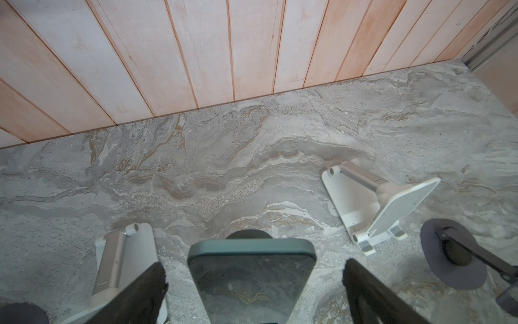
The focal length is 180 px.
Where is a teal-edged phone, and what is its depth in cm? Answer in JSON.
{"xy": [251, 274], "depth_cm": 10.6}
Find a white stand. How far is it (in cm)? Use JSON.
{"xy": [371, 201], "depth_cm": 26.8}
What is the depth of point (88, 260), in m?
0.225
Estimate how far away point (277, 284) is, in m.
0.115
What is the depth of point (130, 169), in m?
0.273
